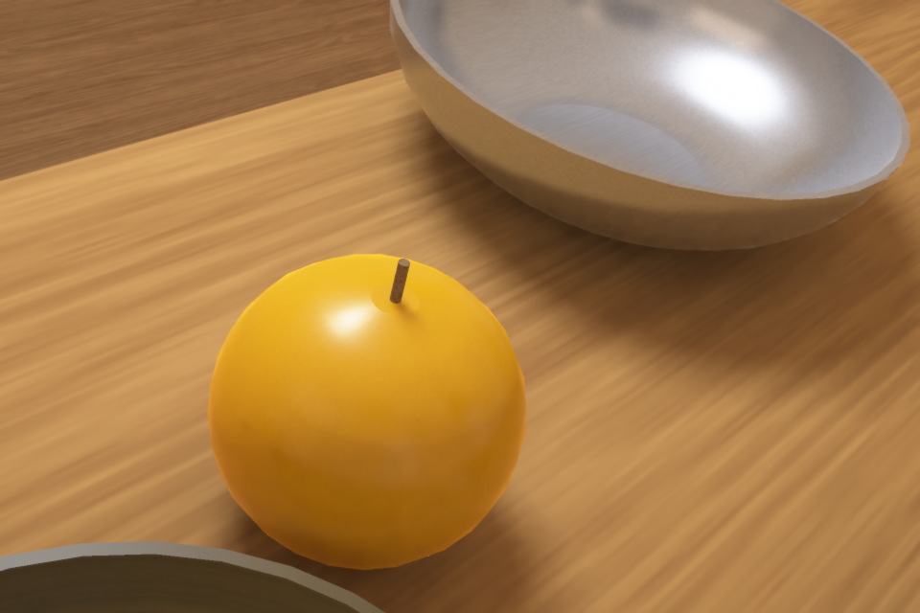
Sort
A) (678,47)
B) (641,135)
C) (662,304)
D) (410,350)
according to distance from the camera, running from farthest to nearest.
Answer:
(678,47) → (641,135) → (662,304) → (410,350)

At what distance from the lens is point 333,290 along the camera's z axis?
22.5 cm

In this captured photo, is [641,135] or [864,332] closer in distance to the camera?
[864,332]

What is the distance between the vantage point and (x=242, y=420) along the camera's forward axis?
8.58 inches

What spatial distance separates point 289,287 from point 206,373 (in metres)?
0.071

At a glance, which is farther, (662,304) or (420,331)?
(662,304)

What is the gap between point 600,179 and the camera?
0.318m

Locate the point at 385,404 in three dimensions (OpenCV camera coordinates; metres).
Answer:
(-0.015, 0.020, 0.211)

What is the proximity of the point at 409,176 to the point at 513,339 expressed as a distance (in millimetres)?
88

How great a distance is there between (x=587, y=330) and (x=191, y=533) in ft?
0.477

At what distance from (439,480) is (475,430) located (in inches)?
0.50

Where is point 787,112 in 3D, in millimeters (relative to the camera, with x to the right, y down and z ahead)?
(136, -81, 441)

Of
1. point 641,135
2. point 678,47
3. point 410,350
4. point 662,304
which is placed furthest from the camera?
point 678,47

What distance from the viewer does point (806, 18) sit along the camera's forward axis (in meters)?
0.444

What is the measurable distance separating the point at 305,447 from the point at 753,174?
27.4 cm

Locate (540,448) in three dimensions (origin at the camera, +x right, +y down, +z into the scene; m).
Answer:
(0.022, 0.040, 0.295)

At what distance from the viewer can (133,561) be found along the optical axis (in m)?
0.204

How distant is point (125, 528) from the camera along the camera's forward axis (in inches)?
9.68

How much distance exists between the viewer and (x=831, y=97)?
16.95 inches

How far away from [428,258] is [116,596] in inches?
6.78

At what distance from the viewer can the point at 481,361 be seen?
0.224m

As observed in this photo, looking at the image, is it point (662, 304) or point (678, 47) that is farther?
point (678, 47)

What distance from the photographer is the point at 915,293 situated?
40.1 centimetres
